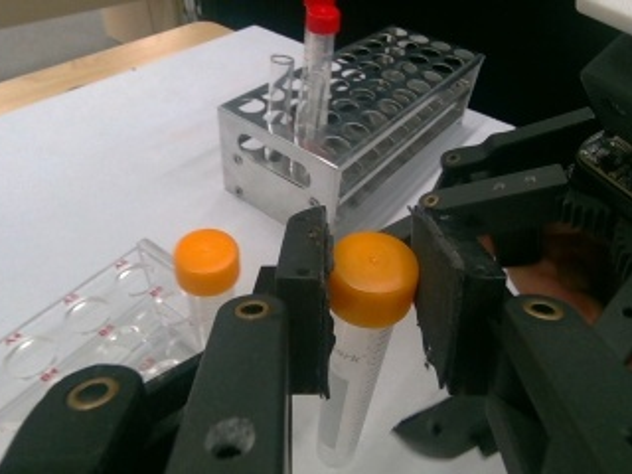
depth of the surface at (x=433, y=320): 9 centimetres
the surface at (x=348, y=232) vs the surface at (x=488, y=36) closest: the surface at (x=348, y=232)
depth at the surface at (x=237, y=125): 29 centimetres
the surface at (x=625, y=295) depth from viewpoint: 11 centimetres
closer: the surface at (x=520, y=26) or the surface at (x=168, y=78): the surface at (x=168, y=78)
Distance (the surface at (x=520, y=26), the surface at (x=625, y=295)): 87 centimetres
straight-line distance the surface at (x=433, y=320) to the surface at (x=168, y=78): 46 centimetres
